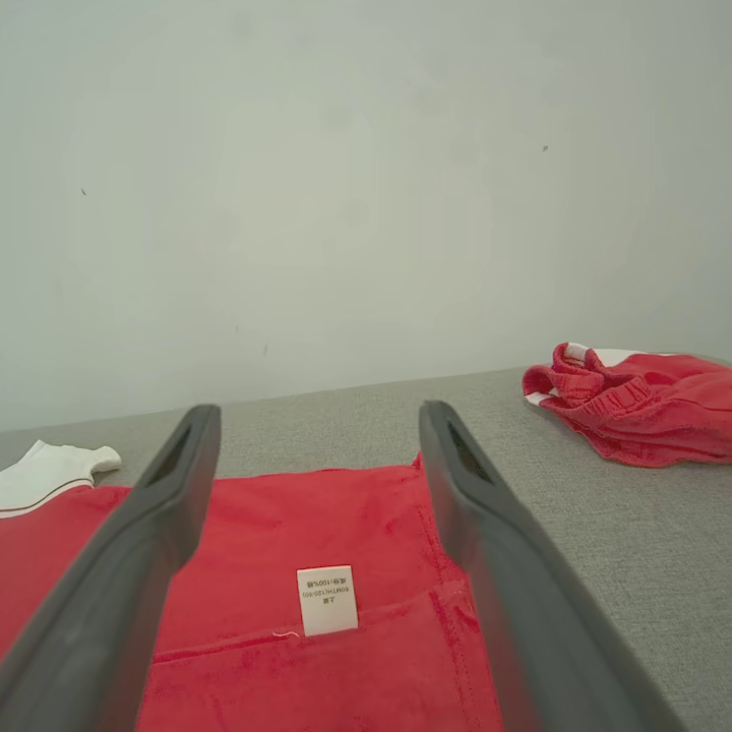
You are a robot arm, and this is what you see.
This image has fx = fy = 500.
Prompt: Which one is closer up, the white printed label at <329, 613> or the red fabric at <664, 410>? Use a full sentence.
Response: Between the white printed label at <329, 613> and the red fabric at <664, 410>, the one that comes first in depth is the white printed label.

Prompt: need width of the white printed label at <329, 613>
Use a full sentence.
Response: The white printed label at <329, 613> measures 2.6 centimetres across.

